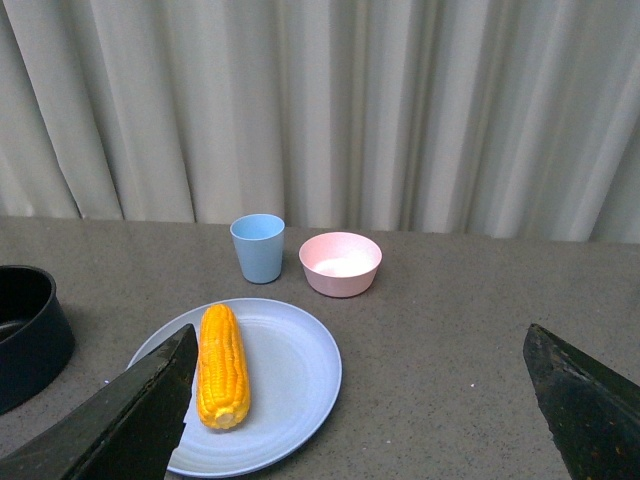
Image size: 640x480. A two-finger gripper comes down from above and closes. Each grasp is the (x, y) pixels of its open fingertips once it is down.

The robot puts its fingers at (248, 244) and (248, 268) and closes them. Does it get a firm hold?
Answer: Yes

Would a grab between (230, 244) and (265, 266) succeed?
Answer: Yes

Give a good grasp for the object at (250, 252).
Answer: [[227, 253], [290, 251]]

